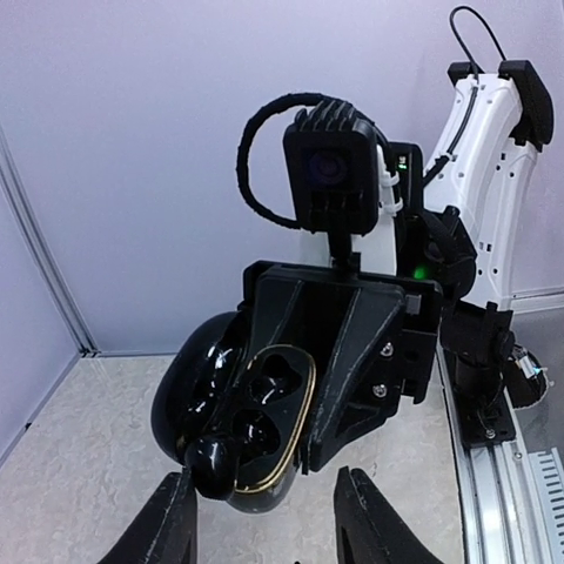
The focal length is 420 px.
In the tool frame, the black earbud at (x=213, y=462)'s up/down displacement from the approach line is 7 millimeters up.
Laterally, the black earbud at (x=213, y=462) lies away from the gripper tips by 12 millimeters left.
